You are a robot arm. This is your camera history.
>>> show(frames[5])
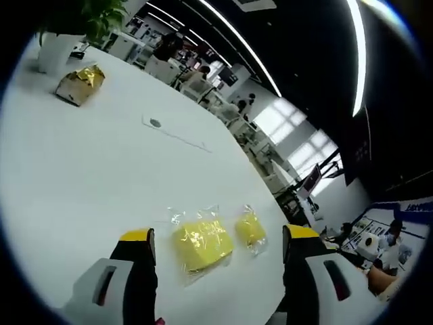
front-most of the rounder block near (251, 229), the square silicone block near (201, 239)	the square silicone block
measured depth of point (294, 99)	451 cm
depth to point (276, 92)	516 cm
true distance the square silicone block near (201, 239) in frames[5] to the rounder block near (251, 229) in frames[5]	16 cm
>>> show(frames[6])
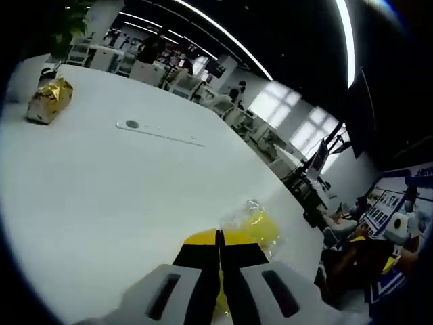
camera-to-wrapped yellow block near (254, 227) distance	25 cm
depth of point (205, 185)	32 cm
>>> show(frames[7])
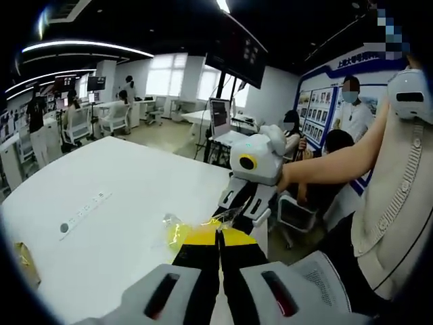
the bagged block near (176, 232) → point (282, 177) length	28 cm
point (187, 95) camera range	446 cm
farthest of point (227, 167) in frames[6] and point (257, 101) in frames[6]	point (257, 101) in frames[6]
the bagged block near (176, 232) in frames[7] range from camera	33 cm
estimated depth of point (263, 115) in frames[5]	546 cm
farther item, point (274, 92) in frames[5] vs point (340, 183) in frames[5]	point (274, 92) in frames[5]
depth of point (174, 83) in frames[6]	222 cm
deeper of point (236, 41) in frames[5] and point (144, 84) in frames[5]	point (236, 41) in frames[5]
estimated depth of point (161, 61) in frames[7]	407 cm
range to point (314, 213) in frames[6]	56 cm
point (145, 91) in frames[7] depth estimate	451 cm
